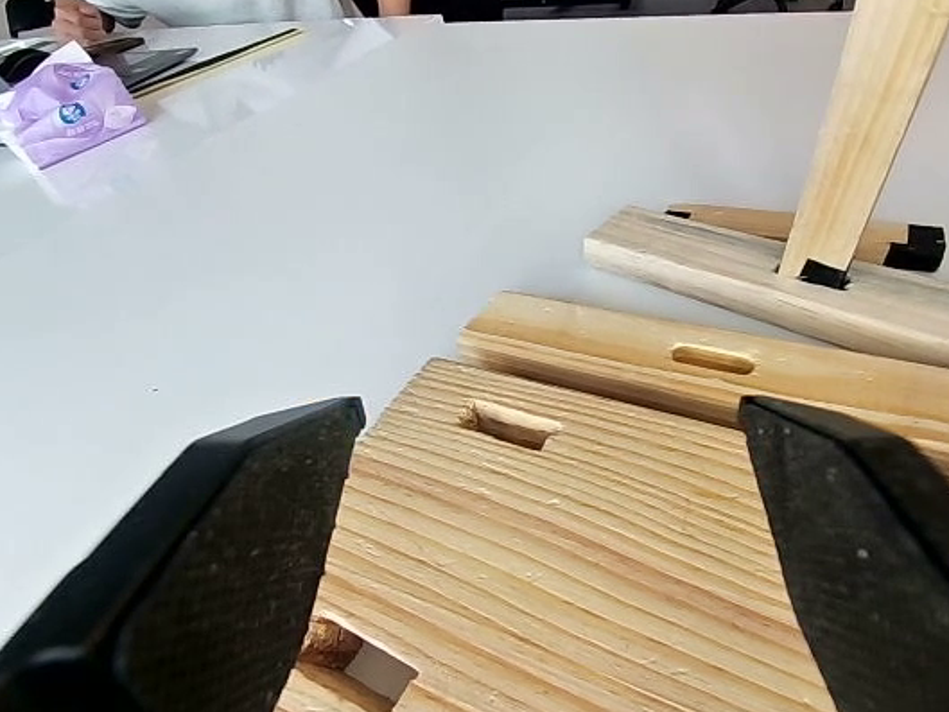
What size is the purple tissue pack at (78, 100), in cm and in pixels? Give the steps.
Physical size ≈ 12.4 cm
Opposite edges: (11, 146), (117, 75)
Size in the image = √((117 - 11)² + (146 - 75)²) = 128 px
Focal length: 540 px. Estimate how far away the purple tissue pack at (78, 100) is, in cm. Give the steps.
Distance = focal length × physical size / size in the image = 540 × 12.4 / 128 = 52.3 cm
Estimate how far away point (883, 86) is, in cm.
18.4
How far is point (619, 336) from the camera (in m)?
0.22
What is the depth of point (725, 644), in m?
0.14
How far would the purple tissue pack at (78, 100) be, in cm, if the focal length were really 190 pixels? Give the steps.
Distance = focal length × physical size / size in the image = 190 × 12.4 / 128 = 18.4 cm
